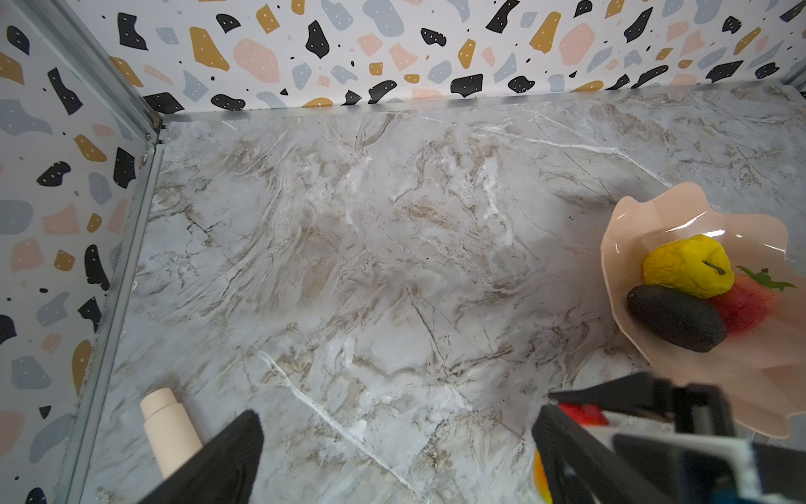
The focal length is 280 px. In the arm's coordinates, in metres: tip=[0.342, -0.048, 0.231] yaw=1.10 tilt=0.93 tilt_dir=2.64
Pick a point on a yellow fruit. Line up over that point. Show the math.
Yellow fruit: at (684, 266)
Spot straight below the gripper: (388, 414)
Offset right in the picture ≈ 0.320 m
Offset up in the picture ≈ 0.130 m
Picture right, in the arm's axes = (cos(yaw), sin(yaw)) = (cos(1.10), sin(1.10)) = (0.454, 0.891)
Picture up, in the arm's axes = (-sin(yaw), cos(yaw)) = (-0.891, 0.454)
Move = offset right × picture right + offset up × picture up = 0.320 × (0.454, 0.891) + 0.130 × (-0.891, 0.454) = (0.029, 0.344) m
New position = tip + move = (0.342, -0.048) + (0.029, 0.344) = (0.371, 0.296) m
Length of the move = √(0.029² + 0.344²) = 0.345 m
Already lined up (within 0.02 m)? 0.345 ≥ 0.02, so no
